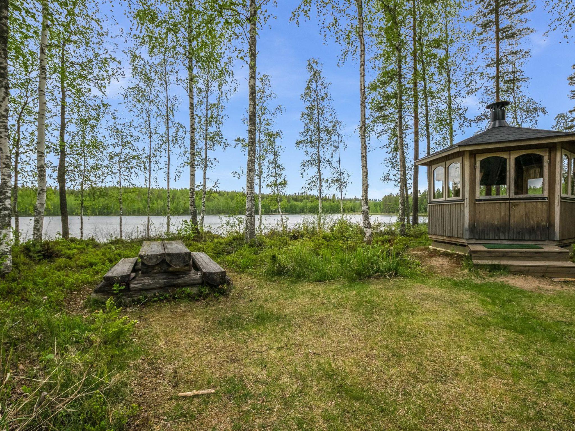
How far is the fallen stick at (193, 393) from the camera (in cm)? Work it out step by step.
Edges: (177, 395), (215, 390)
Real size ≈ 29.0 cm
Apparent size = √((215 − 177)² + (395 − 390)²) = 38 px
Focal length ≈ 250 px
Distance = focal length × real size ÷ apparent size = 250 × 29.0 ÷ 38 = 190.8 cm
